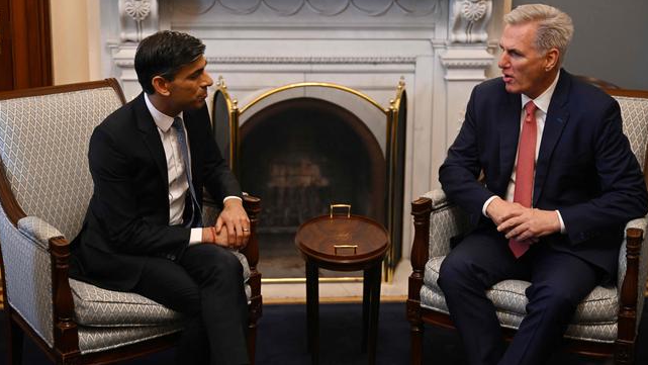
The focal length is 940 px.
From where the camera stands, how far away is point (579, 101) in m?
2.84

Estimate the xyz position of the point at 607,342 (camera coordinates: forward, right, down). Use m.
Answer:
(2.66, 0.80, 0.45)

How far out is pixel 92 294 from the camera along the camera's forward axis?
259 centimetres

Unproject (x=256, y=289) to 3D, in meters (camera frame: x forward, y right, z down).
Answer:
(2.92, -0.21, 0.33)

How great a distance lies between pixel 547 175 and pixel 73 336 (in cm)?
144

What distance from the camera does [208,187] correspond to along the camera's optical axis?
119 inches

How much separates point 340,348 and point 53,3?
2092mm

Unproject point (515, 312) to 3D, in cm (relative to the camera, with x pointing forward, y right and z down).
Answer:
(270, 55, 37)

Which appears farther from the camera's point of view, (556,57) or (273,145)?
(273,145)

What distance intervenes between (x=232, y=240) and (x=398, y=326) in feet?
3.38

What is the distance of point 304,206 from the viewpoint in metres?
3.99

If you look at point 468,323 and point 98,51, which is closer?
point 468,323

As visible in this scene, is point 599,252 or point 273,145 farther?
point 273,145

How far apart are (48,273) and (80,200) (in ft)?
1.68

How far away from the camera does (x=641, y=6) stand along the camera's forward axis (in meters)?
4.11

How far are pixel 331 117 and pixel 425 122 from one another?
42cm

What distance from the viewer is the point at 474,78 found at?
3.91 m

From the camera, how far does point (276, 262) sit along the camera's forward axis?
4020 millimetres

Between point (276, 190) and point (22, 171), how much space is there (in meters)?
1.31

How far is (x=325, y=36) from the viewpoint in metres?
3.91

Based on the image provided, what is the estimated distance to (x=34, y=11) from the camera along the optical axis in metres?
4.21
